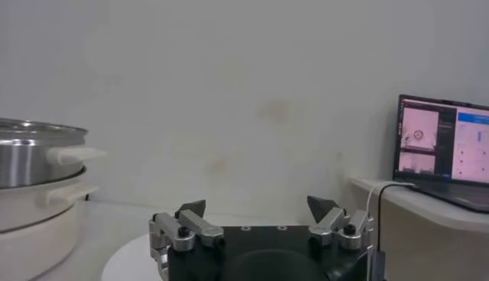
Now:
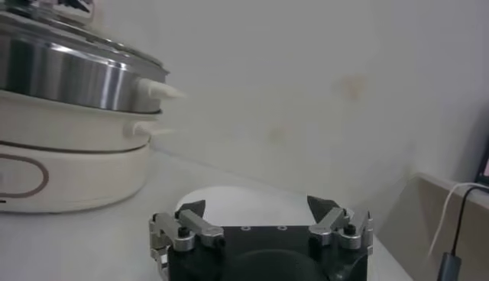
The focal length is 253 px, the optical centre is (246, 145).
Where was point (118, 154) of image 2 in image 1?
[39, 224]
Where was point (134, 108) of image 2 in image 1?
[51, 177]
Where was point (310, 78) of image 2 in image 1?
[238, 109]
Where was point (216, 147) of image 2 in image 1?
[161, 187]
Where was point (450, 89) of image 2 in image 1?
[359, 102]
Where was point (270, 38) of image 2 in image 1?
[196, 78]
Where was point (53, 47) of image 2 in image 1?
out of view
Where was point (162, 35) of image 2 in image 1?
[90, 88]
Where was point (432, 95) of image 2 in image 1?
[345, 109]
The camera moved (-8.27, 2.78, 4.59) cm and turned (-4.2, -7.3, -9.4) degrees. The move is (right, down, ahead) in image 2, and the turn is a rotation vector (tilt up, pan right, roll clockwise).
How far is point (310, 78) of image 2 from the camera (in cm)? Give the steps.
Match in image 1: (238, 109)
Lens distortion: small
Without the rotation = (238, 109) rotated by (4.2, 7.3, 9.4) degrees = (278, 91)
Parallax in x = 278 - 310 = -32 px
Pixels from centre = 278 - 246 = 32 px
Depth = (focal length * move right - pixels from centre * move ahead) / parallax = (253 * (-8.27) - 32 * 4.59) / (-32) = (-2092.31 - 146.88) / (-32) = -2239.19 / (-32) = 70.0 cm
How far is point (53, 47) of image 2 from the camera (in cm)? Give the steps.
Match in image 1: out of view, so can't triangulate
Estimated depth: about 27.2 cm
